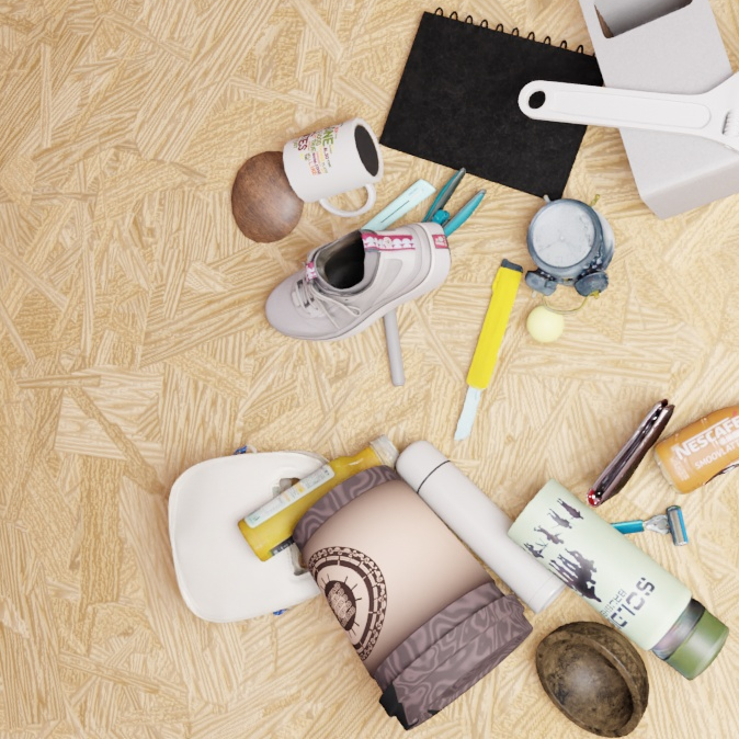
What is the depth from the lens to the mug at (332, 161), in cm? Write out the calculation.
Edges: (283, 167), (384, 167)
Actual span parallel to the image plane ≈ 11.6 cm
Apparent span = 384 − 283 = 101 px
Focal length ≈ 1010 px
Depth = focal length × actual span / apparent span = 1010 × 11.6 / 101 = 116.0 cm
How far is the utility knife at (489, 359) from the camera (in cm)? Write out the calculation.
Edges: (512, 263), (459, 440)
Actual span parallel to the image plane ≈ 20.3 cm
Apparent span = √((512 − 459)² + (440 − 263)²) = 185 px
Depth = focal length × actual span / apparent span = 1010 × 20.3 / 185 = 110.8 cm
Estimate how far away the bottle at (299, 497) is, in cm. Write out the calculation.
Edges: (247, 544), (392, 443)
Actual span parallel to the image plane ≈ 19.4 cm
Apparent span = √((392 − 247)² + (544 − 443)²) = 177 px
Depth = focal length × actual span / apparent span = 1010 × 19.4 / 177 = 110.7 cm
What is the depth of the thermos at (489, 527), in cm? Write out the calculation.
Edges: (406, 448), (554, 601)
Actual span parallel to the image plane ≈ 22.7 cm
Apparent span = √((554 − 406)² + (601 − 448)²) = 213 px
Depth = focal length × actual span / apparent span = 1010 × 22.7 / 213 = 107.6 cm
